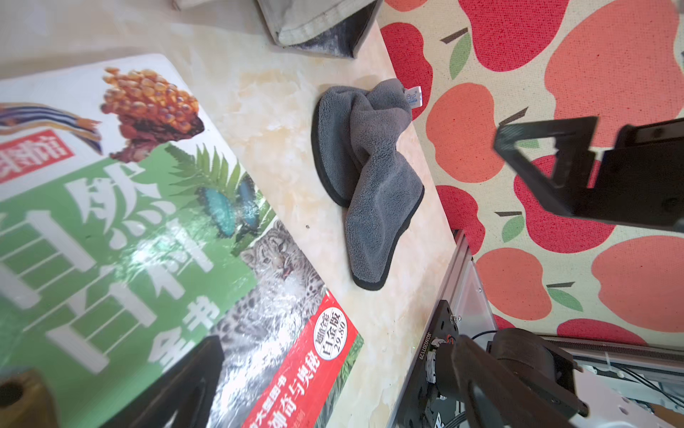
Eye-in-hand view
| the book seen at (150, 254) distance (gripper tips) (centimeters) | 10 |
| fingertip centering move for the grey cloth seen at (369, 179) (centimeters; count right and up as positive) | (3, 0) |
| depth reading for the grey cloth seen at (369, 179) (centimeters) | 25 |
